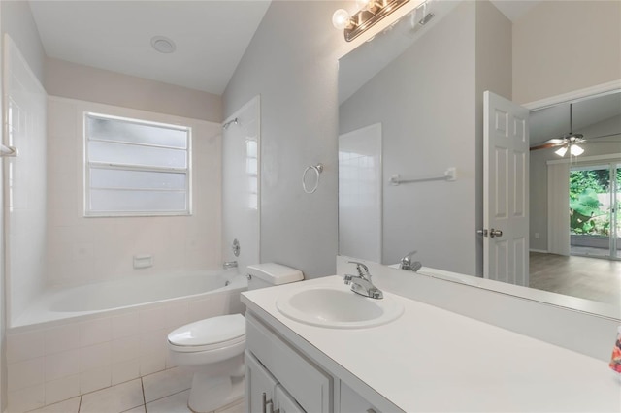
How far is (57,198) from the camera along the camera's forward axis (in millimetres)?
2488

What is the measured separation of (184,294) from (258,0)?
277cm

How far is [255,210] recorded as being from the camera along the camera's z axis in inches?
97.3

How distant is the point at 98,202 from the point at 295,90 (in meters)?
2.22

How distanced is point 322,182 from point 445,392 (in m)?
1.26

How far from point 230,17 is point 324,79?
4.20ft

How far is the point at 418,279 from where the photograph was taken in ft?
3.75

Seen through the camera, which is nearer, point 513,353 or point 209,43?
point 513,353

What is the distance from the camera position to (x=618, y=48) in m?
0.69

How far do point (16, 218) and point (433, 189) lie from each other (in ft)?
7.88

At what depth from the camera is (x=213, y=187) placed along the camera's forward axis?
10.8 feet

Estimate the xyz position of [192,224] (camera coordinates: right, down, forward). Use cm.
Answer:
(-131, 20, 315)

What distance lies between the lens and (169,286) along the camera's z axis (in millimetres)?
2875

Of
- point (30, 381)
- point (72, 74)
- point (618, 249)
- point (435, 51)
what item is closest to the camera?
point (618, 249)

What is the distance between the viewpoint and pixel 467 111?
101cm

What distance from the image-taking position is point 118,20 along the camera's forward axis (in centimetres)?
225

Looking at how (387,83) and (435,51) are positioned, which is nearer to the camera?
(435,51)

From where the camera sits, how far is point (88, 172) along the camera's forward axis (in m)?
2.68

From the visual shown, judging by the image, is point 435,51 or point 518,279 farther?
point 435,51

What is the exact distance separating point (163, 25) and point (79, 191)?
1649mm

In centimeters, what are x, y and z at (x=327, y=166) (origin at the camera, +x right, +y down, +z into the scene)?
(10, -24, 166)

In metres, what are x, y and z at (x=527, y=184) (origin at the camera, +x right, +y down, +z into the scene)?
(0.68, -0.07, 0.88)

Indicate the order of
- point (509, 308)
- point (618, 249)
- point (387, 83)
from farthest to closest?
point (387, 83)
point (509, 308)
point (618, 249)
